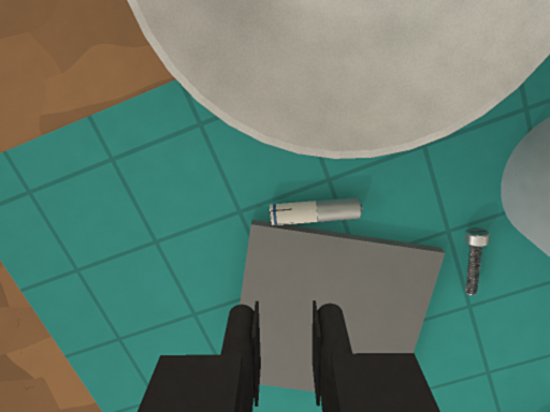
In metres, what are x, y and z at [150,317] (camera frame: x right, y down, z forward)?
(-0.070, 0.063, 0.254)

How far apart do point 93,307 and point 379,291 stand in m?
0.16

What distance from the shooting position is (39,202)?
23.1cm

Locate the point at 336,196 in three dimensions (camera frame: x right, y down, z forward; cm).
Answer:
(3.1, -0.5, 22.5)

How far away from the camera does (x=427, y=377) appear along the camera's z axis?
0.865ft

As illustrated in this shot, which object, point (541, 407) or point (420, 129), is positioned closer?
point (420, 129)

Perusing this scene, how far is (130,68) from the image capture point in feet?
0.68

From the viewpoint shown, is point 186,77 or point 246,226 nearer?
point 186,77

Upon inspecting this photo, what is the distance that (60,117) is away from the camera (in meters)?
0.21

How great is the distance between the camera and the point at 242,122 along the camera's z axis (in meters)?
0.18

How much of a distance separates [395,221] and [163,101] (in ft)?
0.42

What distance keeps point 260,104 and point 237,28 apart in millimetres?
35

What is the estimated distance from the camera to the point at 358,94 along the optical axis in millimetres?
193

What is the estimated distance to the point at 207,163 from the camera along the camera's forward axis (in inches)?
8.70

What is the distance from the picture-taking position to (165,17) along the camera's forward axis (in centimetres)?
17.1

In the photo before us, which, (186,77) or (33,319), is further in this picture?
(33,319)

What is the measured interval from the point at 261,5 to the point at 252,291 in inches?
5.49
